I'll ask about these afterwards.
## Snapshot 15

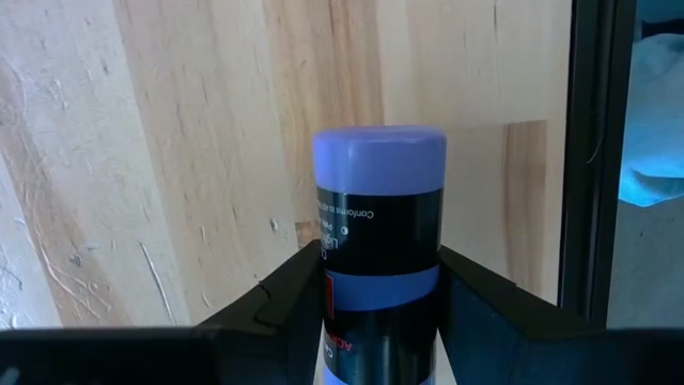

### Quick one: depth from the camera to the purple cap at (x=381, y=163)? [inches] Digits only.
3.0

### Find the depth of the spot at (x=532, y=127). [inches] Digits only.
4.6

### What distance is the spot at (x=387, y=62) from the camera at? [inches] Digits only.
4.3

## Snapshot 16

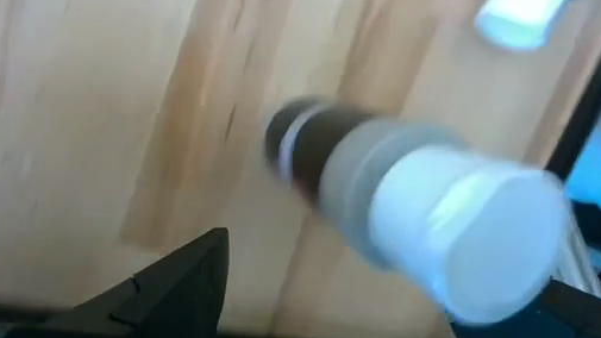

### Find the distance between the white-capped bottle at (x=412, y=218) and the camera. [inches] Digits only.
2.5

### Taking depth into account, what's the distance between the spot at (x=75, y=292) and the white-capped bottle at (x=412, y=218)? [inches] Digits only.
5.1

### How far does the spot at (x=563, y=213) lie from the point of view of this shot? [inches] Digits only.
2.5

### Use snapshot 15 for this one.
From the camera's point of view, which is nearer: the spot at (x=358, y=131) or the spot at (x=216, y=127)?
spot at (x=358, y=131)

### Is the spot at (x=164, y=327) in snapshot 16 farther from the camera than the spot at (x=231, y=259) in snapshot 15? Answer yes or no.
no

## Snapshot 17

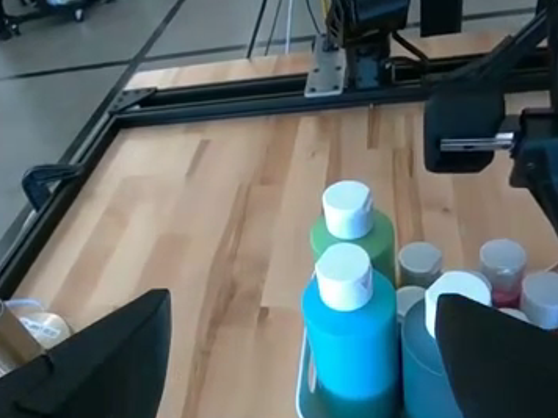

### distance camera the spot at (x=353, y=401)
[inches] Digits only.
11.1

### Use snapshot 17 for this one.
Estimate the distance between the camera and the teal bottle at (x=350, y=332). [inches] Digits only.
9.8

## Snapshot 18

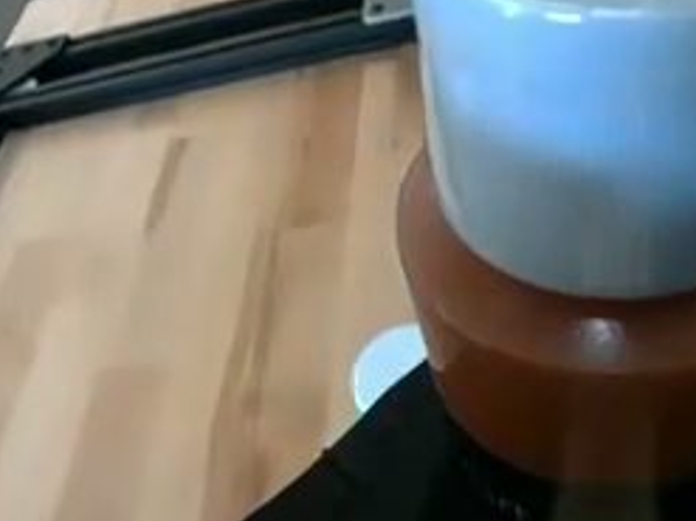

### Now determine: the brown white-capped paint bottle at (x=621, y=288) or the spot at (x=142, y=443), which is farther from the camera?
spot at (x=142, y=443)

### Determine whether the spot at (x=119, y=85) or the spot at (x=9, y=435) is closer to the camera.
spot at (x=9, y=435)

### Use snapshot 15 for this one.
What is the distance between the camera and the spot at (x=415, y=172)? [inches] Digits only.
3.0

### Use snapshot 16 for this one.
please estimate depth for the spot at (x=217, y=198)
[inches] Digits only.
5.7

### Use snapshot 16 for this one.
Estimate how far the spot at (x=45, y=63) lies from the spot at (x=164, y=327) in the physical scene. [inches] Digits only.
3.7

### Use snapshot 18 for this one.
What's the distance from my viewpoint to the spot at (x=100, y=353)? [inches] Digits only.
20.3

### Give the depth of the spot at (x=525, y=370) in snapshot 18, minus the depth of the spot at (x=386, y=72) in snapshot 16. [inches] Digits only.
-3.5

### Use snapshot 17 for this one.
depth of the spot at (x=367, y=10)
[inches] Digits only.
22.5

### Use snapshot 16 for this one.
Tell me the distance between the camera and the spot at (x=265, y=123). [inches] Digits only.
5.7

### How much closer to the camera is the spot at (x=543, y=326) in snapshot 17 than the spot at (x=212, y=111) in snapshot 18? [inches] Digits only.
13.2

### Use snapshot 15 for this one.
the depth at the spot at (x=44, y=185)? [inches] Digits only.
4.5

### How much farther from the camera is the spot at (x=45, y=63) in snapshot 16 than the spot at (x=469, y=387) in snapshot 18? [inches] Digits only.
1.7

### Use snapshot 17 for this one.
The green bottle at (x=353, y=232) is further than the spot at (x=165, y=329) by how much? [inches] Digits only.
7.3

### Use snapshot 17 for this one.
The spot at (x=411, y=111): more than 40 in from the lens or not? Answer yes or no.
no

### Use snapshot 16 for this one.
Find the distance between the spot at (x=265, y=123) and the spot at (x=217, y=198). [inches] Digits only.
1.3

